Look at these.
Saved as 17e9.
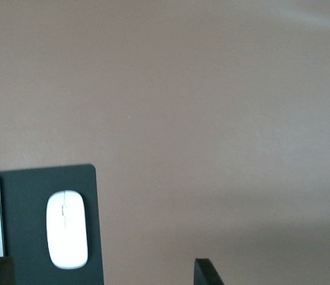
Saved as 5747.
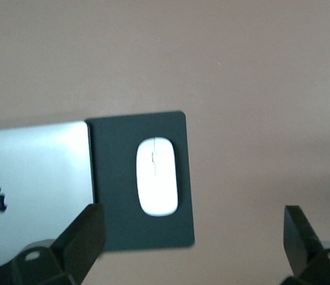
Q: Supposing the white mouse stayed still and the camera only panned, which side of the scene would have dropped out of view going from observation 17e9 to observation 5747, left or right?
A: right
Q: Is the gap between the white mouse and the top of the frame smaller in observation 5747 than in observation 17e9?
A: yes
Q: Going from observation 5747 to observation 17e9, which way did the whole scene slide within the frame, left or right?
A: left
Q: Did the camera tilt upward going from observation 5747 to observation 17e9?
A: yes
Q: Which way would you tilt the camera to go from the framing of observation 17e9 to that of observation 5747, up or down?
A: down
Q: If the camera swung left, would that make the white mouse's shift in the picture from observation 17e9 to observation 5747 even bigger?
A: yes
